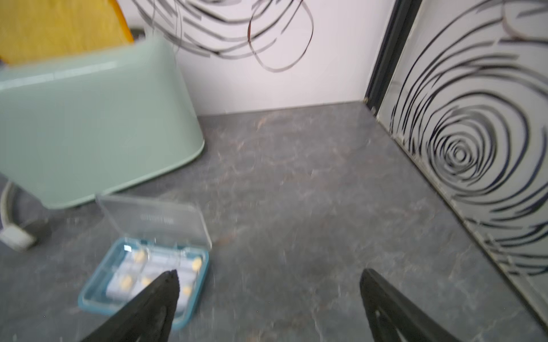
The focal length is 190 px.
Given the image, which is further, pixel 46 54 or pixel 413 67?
pixel 413 67

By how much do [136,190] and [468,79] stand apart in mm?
486

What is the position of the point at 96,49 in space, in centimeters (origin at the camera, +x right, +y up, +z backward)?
(-18.2, 11.9, -20.2)

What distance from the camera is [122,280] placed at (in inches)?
7.85

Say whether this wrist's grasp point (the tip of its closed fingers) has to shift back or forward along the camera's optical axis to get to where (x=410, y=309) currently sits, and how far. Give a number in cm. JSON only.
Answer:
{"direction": "back", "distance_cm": 2.9}

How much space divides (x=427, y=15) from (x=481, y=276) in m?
0.36

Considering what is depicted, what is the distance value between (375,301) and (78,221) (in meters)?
0.35

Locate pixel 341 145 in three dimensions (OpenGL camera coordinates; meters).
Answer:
(0.127, 0.040, -0.336)

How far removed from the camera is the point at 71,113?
0.657ft

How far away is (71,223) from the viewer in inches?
10.04

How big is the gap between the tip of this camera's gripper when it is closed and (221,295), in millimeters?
129

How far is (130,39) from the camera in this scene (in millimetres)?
210

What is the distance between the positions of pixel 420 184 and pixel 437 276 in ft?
0.40

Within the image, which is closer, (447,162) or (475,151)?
(475,151)

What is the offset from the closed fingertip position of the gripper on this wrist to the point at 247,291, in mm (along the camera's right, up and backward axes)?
(-22, -65, -101)

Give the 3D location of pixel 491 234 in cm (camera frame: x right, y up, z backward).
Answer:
(28.1, -7.5, -24.0)

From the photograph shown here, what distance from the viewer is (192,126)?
290 millimetres

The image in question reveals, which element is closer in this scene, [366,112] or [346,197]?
[346,197]

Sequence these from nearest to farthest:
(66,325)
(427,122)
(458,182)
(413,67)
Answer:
1. (66,325)
2. (458,182)
3. (427,122)
4. (413,67)

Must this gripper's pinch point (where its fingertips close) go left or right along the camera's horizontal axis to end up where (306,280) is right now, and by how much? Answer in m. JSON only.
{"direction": "right", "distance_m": 0.039}

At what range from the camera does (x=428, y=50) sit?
31.4 cm

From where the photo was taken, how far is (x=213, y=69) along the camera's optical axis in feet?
1.30

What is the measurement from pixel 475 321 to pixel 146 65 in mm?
401

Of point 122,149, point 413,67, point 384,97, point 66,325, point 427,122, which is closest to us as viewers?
point 66,325

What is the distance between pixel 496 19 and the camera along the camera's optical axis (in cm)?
22.0

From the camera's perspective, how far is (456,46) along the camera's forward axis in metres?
0.27

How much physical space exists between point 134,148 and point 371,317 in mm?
289
